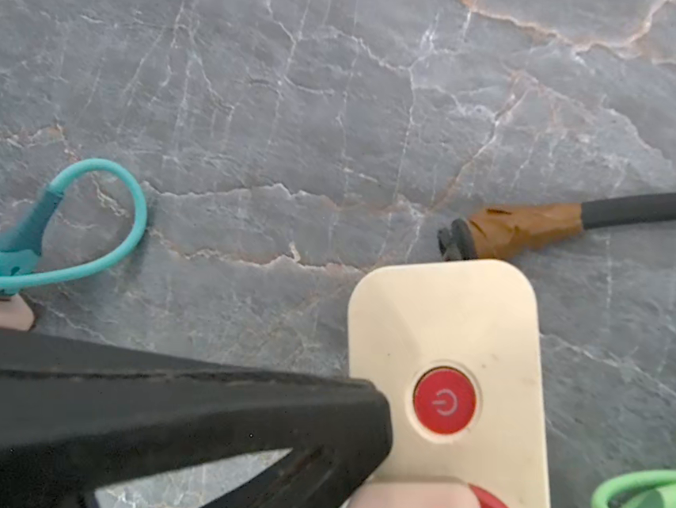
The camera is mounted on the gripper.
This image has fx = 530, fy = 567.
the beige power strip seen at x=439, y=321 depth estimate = 0.127 metres.
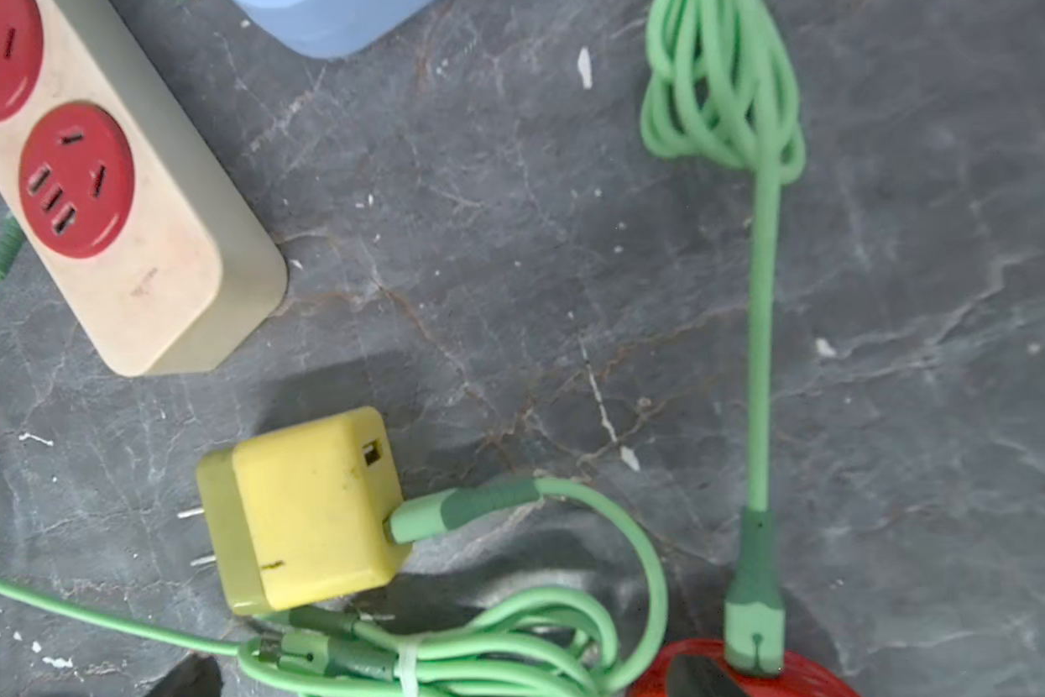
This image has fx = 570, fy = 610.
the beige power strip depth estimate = 0.142 metres.
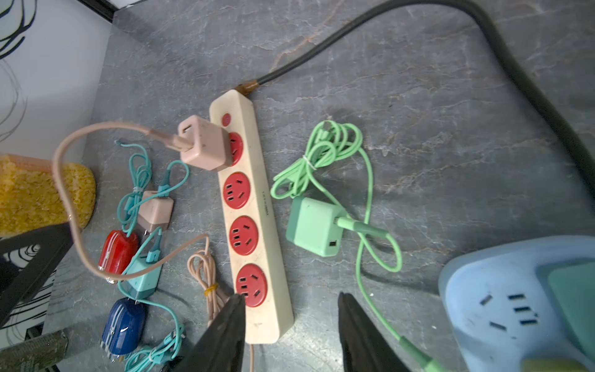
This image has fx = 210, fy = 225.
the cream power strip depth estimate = 0.205 metres.
